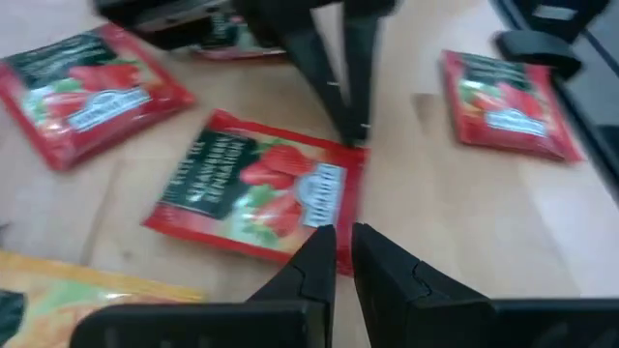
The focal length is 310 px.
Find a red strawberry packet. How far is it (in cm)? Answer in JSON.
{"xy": [263, 185], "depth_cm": 13.2}
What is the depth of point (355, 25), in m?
0.133
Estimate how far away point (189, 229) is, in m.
0.117
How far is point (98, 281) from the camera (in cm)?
10.3
